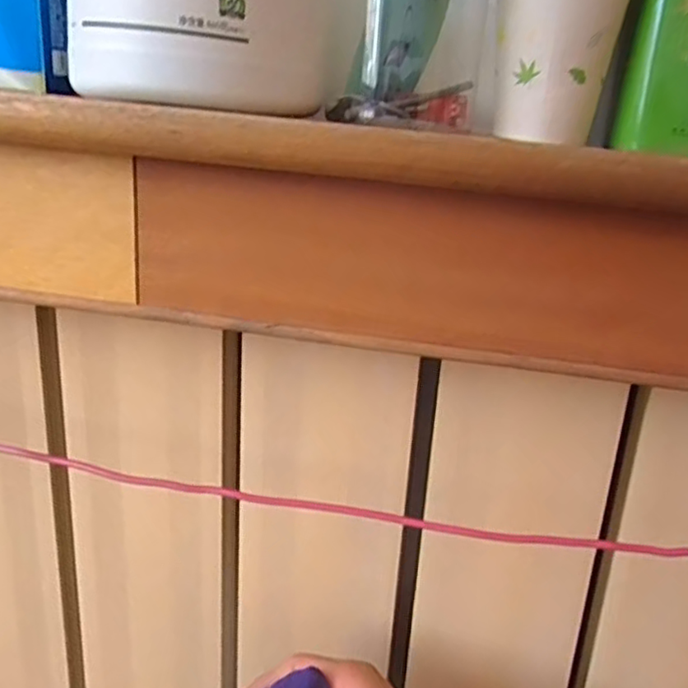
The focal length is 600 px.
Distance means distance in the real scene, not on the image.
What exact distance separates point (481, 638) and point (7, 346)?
14.28 inches

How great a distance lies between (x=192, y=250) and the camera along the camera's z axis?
11.89 inches

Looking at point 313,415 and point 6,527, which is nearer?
point 313,415

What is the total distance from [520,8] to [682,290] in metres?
0.161

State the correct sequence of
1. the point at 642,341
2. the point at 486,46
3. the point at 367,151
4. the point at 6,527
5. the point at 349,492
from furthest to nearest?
the point at 6,527 → the point at 349,492 → the point at 486,46 → the point at 642,341 → the point at 367,151

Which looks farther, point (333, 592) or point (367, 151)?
point (333, 592)

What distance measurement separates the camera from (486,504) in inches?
14.72

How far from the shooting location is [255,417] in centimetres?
39.2

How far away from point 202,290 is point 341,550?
207 millimetres

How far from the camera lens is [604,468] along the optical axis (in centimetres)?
34.9

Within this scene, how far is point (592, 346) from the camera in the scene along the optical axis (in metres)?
0.275

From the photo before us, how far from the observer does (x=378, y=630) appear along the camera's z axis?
423mm

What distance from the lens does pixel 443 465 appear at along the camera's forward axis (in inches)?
14.65

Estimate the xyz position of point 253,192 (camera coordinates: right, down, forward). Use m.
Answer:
(-0.042, -0.072, 0.283)

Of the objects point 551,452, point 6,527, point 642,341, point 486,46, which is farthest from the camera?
point 6,527

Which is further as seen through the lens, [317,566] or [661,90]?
[317,566]

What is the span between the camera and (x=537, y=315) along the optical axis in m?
0.274

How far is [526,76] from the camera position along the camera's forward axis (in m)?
0.295

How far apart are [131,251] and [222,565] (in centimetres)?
23.7

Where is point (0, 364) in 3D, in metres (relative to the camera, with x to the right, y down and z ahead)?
(-0.219, 0.011, 0.415)

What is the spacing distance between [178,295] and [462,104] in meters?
0.187

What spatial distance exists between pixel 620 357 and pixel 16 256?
30.7cm

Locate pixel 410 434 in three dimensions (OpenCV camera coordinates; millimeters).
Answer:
(41, 54, 369)
